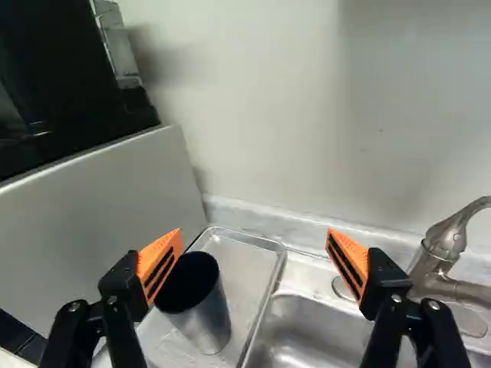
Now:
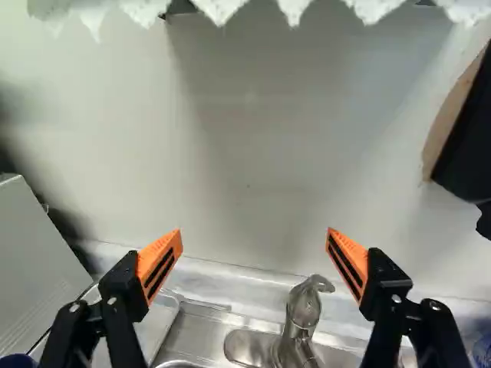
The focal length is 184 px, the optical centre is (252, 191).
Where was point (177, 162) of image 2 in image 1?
[311, 110]
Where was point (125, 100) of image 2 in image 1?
[277, 52]
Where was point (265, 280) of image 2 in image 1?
[372, 232]
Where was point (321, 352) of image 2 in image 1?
hidden
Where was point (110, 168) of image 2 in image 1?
[242, 121]
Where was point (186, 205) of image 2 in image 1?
[306, 155]
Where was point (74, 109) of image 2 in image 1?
[225, 66]
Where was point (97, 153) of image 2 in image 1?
[234, 107]
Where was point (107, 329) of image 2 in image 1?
on the gripper
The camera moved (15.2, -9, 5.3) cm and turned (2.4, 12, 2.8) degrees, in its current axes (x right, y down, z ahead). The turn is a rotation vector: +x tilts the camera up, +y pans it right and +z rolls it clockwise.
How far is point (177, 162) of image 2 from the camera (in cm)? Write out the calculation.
Match in image 1: (311, 110)
Lens distortion: small
Corrected for the turn = (311, 110) rotated by (-2.4, -12, -2.8) degrees = (266, 120)
Disparity in x = 266 − 177 = 89 px
Pixels from centre = 266 − 252 = 14 px
Depth = (focal length × move right − pixels from centre × move ahead) / disparity = (184 × 15.2 − 14 × 5.3) / 89 = (2796.8 − 74.2) / 89 = 2722.6 / 89 = 30.6 cm
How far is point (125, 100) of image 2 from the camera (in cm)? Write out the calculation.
Match in image 1: (277, 52)
Lens distortion: small
Corrected for the turn = (277, 52) rotated by (-2.4, -12, -2.8) degrees = (232, 64)
Disparity in x = 232 − 125 = 107 px
Pixels from centre = 232 − 252 = -20 px
Depth = (focal length × move right − pixels from centre × move ahead) / disparity = (184 × 15.2 − (-20) × 5.3) / 107 = (2796.8 − (-106)) / 107 = 2902.8 / 107 = 27.1 cm
